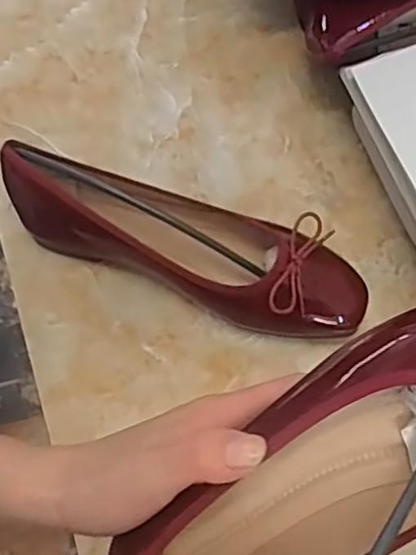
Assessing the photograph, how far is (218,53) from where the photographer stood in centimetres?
56.0

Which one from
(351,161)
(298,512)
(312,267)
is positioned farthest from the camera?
(351,161)

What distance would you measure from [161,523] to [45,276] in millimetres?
258

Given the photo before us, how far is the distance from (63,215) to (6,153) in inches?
2.06

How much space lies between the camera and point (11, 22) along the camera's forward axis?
57.7 centimetres

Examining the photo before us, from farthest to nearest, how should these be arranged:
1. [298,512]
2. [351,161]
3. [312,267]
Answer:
[351,161], [312,267], [298,512]

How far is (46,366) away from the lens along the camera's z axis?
452 millimetres

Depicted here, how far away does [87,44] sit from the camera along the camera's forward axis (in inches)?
22.10

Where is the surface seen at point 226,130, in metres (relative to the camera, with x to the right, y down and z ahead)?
(0.016, -0.117, 0.527)

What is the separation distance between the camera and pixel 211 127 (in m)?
0.527

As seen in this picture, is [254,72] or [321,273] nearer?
[321,273]

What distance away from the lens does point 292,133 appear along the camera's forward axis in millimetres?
521

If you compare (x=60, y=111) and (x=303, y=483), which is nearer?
(x=303, y=483)

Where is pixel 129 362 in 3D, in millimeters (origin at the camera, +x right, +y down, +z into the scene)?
(-53, 59, 448)

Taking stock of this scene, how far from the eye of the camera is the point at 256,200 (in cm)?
49.8

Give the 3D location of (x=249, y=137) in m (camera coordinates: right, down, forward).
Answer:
(0.034, -0.111, 0.523)

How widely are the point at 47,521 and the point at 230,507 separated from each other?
0.082 metres

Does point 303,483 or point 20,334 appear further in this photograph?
point 20,334

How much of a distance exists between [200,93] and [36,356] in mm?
251

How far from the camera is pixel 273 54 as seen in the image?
22.01 inches

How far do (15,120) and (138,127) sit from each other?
0.318ft

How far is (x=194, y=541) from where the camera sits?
0.300 m

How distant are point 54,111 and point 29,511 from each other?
1.134 feet
